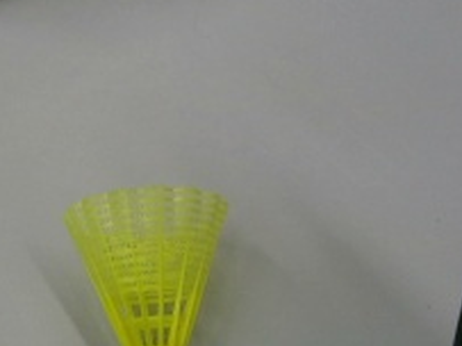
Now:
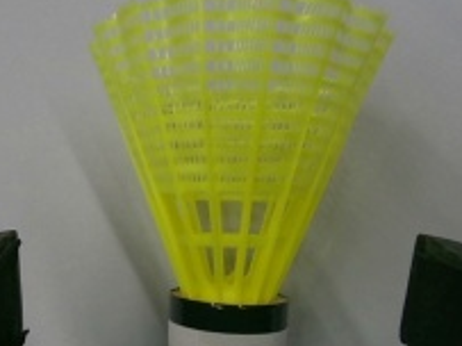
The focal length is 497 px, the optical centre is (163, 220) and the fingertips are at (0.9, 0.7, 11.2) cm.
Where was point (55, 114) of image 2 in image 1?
[33, 258]
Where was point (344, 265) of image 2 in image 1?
[228, 335]
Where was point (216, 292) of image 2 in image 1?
out of view
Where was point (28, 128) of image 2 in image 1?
[13, 267]
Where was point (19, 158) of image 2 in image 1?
[8, 286]
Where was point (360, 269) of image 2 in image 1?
[238, 337]
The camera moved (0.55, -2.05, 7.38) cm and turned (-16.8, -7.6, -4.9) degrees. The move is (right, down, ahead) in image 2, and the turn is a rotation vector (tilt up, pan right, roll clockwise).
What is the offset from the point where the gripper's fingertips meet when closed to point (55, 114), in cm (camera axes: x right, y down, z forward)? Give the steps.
Match in image 1: (33, 258)
Lens distortion: small
Without the rotation = (33, 258) rotated by (16.8, 7.6, 4.9) degrees = (103, 103)
Parallax in x = 103 - 55 = 48 px
Pixels from centre = 103 - 163 = -60 px
Depth = (focal length * move right - pixels from centre * move ahead) / parallax = (497 * 0.55 - (-60) * 7.38) / 48 = (273.35 - (-442.8)) / 48 = 716.15 / 48 = 14.9 cm
Right of the camera = (x - centre x) * depth / focal length = (55 - 163) * 14.9 / 497 = -3.2 cm
Down from the camera = (y - centre y) * depth / focal length = (114 - 220) * 14.9 / 497 = -3.2 cm
Offset = (right, down, depth) - fingertips = (-3.2, -3.2, 14.9) - (0.9, 0.7, 11.2) = (-4.1, -3.9, 3.7) cm
Is that point where the fingertips would close? no
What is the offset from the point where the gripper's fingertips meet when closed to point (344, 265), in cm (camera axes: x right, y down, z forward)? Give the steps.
Match in image 1: (228, 335)
Lens distortion: small
Without the rotation = (228, 335) rotated by (16.8, 7.6, 4.9) degrees = (290, 196)
Parallax in y = 196 - 265 = -69 px
Pixels from centre = 196 - 220 = -24 px
Depth = (focal length * move down - pixels from centre * move ahead) / parallax = (497 * (-2.05) - (-24) * 7.38) / (-69) = (-1018.85 - (-177.12)) / (-69) = -841.73 / (-69) = 12.2 cm
Right of the camera = (x - centre x) * depth / focal length = (344 - 163) * 12.2 / 497 = 4.4 cm
Down from the camera = (y - centre y) * depth / focal length = (265 - 220) * 12.2 / 497 = 1.1 cm
Offset = (right, down, depth) - fingertips = (4.4, 1.1, 12.2) - (0.9, 0.7, 11.2) = (3.5, 0.4, 1.0) cm
Is that point where the fingertips would close? maybe
